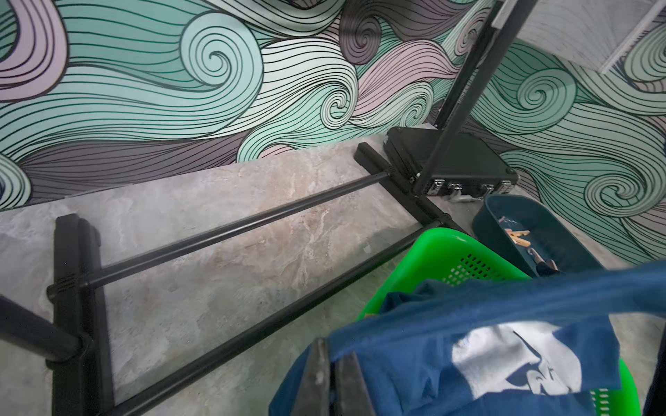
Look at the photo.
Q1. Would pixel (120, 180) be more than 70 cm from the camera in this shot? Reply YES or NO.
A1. NO.

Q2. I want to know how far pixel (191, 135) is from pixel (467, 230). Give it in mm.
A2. 615 mm.

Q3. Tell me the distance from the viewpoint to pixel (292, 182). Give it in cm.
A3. 51.4 cm.

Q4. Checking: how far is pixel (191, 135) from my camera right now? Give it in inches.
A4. 18.2 in.

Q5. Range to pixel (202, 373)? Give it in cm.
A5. 25.9 cm.

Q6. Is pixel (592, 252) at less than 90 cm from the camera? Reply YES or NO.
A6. YES.

